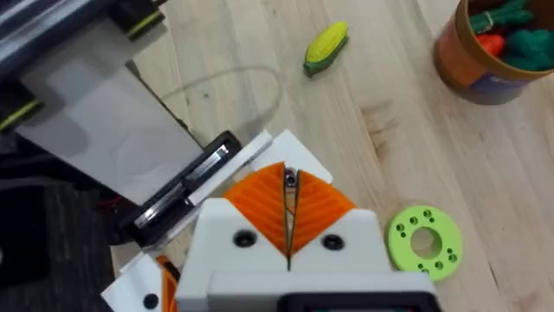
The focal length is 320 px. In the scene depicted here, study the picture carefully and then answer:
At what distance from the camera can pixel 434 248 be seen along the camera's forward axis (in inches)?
15.31

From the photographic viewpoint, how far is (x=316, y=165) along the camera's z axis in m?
0.235

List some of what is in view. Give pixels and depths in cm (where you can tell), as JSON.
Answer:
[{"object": "green disc", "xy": [424, 243], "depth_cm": 39.5}, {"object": "small screw", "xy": [290, 177]}]

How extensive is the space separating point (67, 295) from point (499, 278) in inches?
54.98

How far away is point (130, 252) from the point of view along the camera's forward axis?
390 millimetres

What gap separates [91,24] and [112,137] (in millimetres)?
60

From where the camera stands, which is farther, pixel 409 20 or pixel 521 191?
pixel 409 20

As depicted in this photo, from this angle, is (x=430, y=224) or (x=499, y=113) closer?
(x=430, y=224)

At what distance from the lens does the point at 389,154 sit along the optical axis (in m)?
0.423

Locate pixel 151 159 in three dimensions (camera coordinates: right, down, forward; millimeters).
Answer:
(-78, 5, 192)

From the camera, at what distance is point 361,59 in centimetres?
45.3

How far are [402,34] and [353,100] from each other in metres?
0.129

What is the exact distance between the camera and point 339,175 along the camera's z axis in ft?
1.364

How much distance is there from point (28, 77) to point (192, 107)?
1.002ft

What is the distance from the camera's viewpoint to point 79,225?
1.249m

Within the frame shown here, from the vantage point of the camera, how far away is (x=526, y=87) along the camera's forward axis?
0.448 meters

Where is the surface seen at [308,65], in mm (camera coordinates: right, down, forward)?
(38, -115, 424)
